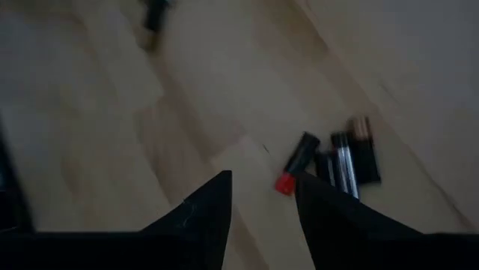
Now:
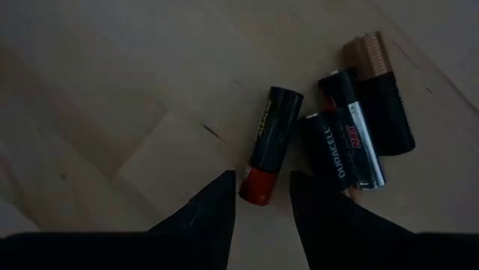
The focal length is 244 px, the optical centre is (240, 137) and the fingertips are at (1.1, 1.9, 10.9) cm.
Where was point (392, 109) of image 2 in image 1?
[367, 158]
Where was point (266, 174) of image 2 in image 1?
[291, 177]
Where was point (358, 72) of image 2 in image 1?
[353, 135]
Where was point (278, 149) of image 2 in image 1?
[301, 165]
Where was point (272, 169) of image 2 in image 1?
[295, 176]
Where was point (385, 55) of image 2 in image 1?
[368, 130]
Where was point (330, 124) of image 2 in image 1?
[332, 158]
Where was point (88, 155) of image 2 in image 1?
[197, 146]
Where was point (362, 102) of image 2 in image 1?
[352, 152]
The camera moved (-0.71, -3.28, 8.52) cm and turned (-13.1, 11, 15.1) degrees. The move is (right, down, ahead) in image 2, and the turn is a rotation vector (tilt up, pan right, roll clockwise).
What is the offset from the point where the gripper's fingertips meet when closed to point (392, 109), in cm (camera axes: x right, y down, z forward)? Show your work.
In image 1: (367, 158)
Lens distortion: small
With the camera's turn undone = (367, 158) rotated by (13.1, -11, -15.1) degrees = (308, 77)
Shift in x = 308 − 392 = -84 px
Pixels from centre = 308 − 240 = 68 px
Depth = (focal length × move right − pixels from centre × move ahead) / shift = (244 × (-0.71) − 68 × 8.52) / (-84) = (-173.24 − 579.36) / (-84) = -752.6 / (-84) = 9.0 cm
Right of the camera = (x − centre x) × depth / focal length = (392 − 240) × 9.0 / 244 = 5.6 cm
Down from the camera = (y − centre y) × depth / focal length = (109 − 137) × 9.0 / 244 = -1.0 cm
From the fingertips = (right, down, depth) − fingertips = (5.6, -1.0, 9.0) − (1.1, 1.9, 10.9) = (4.5, -2.9, -1.9) cm
Would closing now pinch that exact spot? no
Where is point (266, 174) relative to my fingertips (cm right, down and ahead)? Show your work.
In image 1: (291, 177)
Lens distortion: small
With the camera's turn undone = (291, 177) rotated by (13.1, -11, -15.1) degrees = (245, 113)
Shift in y = 113 − 174 = -61 px
Pixels from centre = 113 − 137 = -24 px
Depth = (focal length × move down − pixels from centre × move ahead) / shift = (244 × (-3.28) − (-24) × 8.52) / (-61) = (-800.32 − (-204.48)) / (-61) = -595.84 / (-61) = 9.8 cm
Right of the camera = (x − centre x) × depth / focal length = (266 − 240) × 9.8 / 244 = 1.0 cm
Down from the camera = (y − centre y) × depth / focal length = (174 − 137) × 9.8 / 244 = 1.5 cm
From the fingertips = (right, down, depth) − fingertips = (1.0, 1.5, 9.8) − (1.1, 1.9, 10.9) = (-0.1, -0.4, -1.1) cm
Would closing now pinch that exact spot? yes
